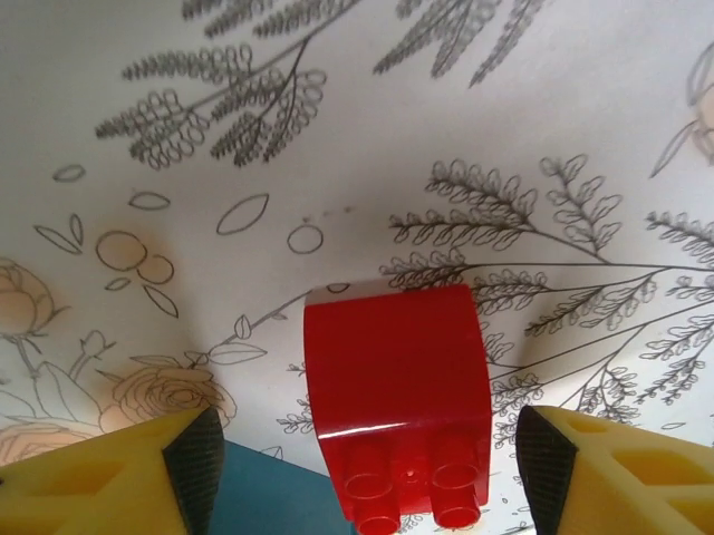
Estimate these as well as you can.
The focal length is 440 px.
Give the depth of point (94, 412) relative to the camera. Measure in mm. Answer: approx. 100 millimeters
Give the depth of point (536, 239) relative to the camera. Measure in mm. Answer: approx. 77 millimeters
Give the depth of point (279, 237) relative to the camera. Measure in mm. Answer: approx. 75 millimeters
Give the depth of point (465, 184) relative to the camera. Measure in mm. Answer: approx. 71 millimeters
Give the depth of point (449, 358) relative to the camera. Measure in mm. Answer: approx. 75 millimeters
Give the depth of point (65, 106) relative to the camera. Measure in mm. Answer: approx. 61 millimeters
